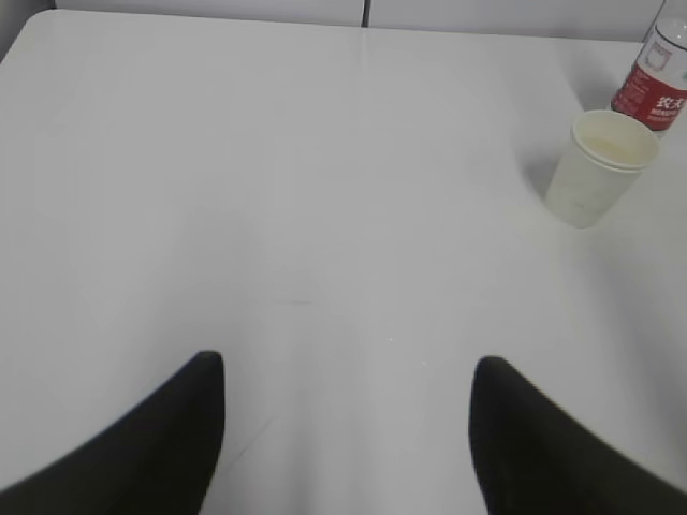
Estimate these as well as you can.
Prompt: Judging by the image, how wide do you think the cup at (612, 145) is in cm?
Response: 5.8 cm

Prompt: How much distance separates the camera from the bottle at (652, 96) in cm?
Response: 50.3 cm

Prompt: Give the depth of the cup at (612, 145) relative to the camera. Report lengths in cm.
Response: 43.8 cm

